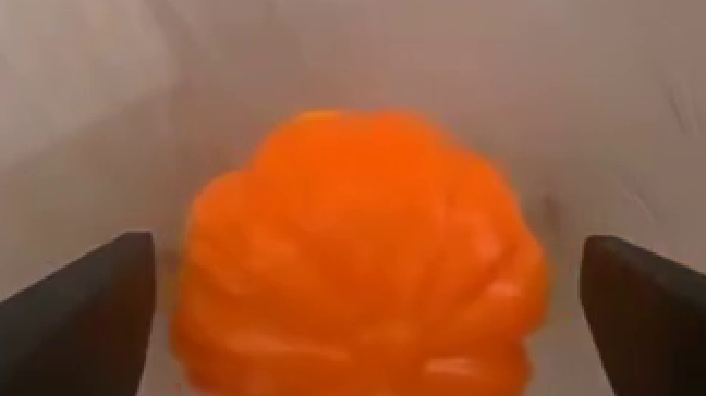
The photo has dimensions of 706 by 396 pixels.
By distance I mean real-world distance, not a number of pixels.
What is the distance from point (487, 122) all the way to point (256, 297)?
0.172 ft

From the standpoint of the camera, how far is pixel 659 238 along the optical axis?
12.5 centimetres

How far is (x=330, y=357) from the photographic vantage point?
8.6cm

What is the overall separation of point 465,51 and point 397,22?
1.2 cm

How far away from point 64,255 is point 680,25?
10.9cm

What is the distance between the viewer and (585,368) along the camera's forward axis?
0.418 ft

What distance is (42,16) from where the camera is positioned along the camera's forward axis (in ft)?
0.350

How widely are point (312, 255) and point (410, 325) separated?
1.4 centimetres

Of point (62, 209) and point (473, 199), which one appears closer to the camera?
point (473, 199)

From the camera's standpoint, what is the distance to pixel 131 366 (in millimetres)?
82

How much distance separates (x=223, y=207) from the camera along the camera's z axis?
0.090 m

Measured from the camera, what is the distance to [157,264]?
0.293ft

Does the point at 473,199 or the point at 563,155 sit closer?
the point at 473,199

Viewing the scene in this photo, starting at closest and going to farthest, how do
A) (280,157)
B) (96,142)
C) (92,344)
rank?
(92,344), (280,157), (96,142)

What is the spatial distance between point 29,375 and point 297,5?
7.0 cm

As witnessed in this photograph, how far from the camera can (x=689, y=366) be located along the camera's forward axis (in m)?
0.087

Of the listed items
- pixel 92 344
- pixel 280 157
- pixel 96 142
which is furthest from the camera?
pixel 96 142

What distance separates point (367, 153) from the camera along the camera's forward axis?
0.090 meters

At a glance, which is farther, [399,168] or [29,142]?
[29,142]

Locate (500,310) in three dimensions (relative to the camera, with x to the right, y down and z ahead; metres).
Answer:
(0.018, 0.013, 0.088)

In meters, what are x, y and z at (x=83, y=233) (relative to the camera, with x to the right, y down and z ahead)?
(-0.044, 0.006, 0.113)

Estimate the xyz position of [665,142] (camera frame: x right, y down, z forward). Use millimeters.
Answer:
(53, -10, 122)
